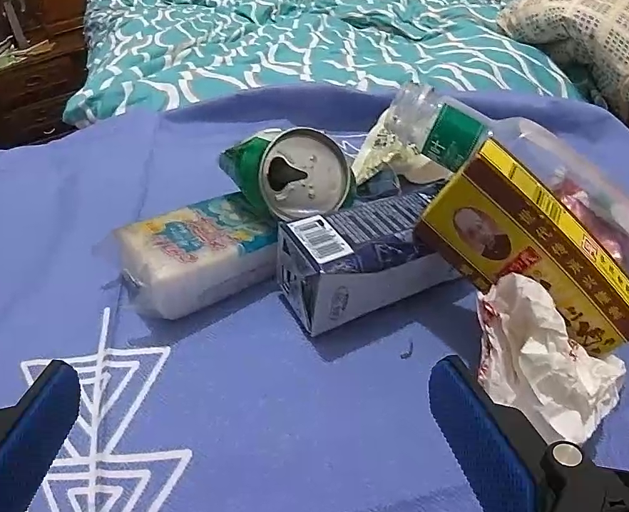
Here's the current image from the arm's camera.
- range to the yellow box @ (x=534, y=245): 7.1 inches
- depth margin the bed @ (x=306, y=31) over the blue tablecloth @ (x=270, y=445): 29.6 inches
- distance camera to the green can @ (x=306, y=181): 9.6 inches
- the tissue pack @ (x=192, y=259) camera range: 8.8 inches
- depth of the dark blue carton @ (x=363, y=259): 8.2 inches
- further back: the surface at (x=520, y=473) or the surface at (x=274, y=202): the surface at (x=274, y=202)
